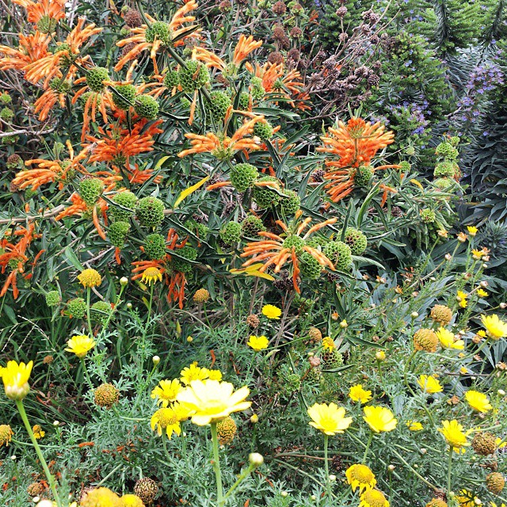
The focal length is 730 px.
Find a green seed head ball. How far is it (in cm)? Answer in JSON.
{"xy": [266, 193], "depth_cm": 88.5}
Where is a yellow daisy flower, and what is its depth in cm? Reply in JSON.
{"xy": [212, 400], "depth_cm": 61.8}
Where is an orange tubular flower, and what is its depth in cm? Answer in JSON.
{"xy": [286, 247], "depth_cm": 86.0}
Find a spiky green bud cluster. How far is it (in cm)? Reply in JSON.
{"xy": [193, 76], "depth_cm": 87.7}
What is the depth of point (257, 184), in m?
0.866
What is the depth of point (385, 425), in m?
0.779
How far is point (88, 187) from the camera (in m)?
0.900
